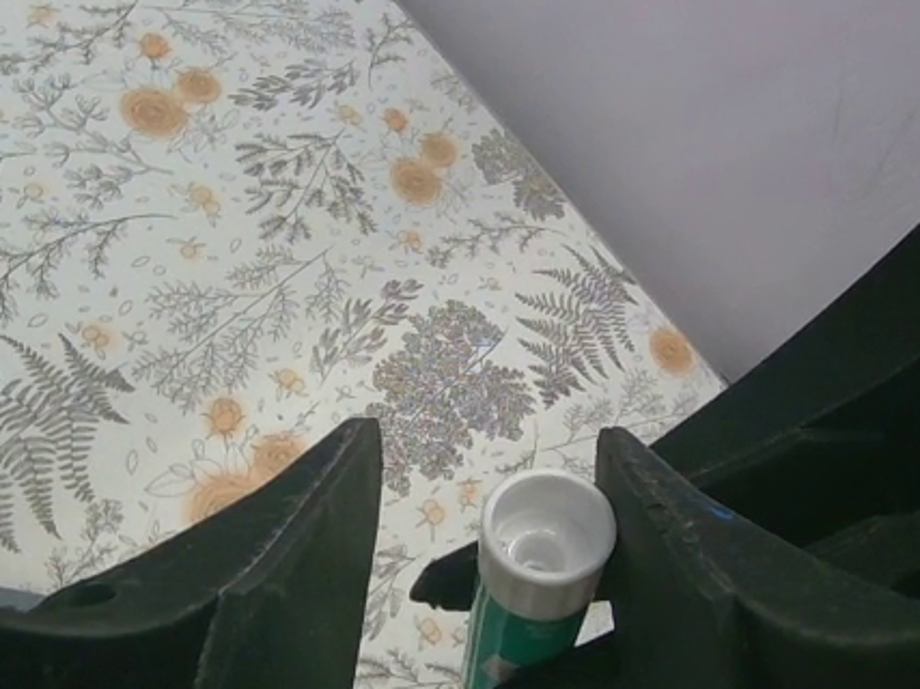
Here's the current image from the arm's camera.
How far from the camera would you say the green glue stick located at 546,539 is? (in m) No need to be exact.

0.12

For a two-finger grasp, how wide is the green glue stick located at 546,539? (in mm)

17

